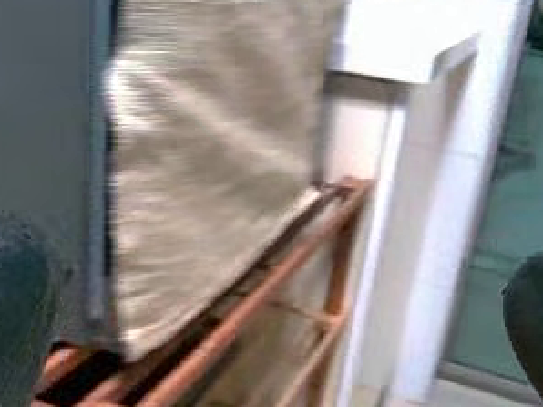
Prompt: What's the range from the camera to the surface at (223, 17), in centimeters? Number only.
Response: 46.5

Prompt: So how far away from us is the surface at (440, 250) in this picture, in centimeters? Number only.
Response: 128.1

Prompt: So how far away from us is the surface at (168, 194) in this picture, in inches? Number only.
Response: 17.8

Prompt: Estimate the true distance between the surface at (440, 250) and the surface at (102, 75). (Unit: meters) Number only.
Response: 0.978

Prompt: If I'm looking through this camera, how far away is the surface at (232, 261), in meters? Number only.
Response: 0.557

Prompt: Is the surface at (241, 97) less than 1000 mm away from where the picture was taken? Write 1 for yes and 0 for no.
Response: 1

